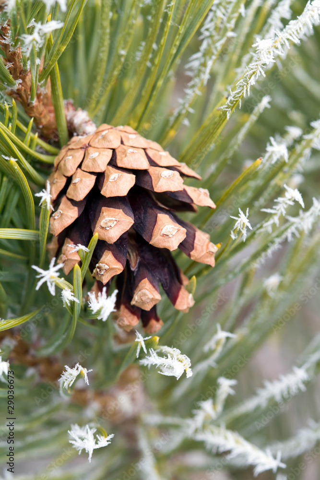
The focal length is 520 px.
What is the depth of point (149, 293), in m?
0.117
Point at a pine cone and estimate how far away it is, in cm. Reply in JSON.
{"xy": [128, 219], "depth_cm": 11.3}
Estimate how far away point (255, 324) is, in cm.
16.8
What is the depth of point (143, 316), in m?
0.130
